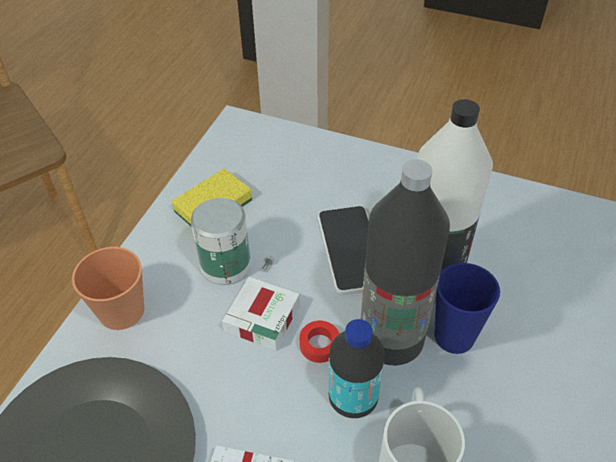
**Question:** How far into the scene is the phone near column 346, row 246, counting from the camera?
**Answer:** About 1.002 metres.

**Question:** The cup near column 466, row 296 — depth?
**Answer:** The depth is 0.882 metres.

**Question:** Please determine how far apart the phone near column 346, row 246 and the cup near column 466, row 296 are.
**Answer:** ~0.203 metres

